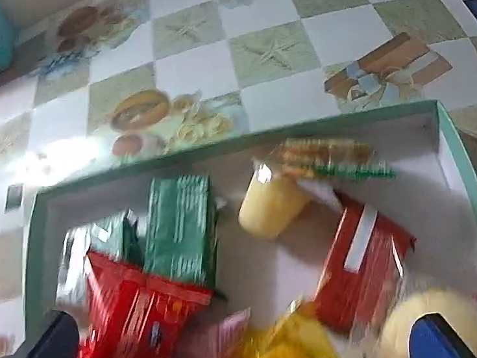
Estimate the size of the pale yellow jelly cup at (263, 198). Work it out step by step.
Physical span ≈ 3.3 cm
Edge pixels: (248, 184), (291, 224)
Span in the image = √((291 - 248)² + (224 - 184)²) = 59 px
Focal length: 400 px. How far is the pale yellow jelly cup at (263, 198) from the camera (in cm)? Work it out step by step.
Depth = focal length × physical span / span in the image = 400 × 3.3 / 59 = 22.4 cm
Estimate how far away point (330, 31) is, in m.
0.301
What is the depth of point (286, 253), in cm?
23.9
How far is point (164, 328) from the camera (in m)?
0.185
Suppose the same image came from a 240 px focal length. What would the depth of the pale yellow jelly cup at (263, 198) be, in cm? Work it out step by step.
Depth = focal length × physical span / span in the image = 240 × 3.3 / 59 = 13.4 cm
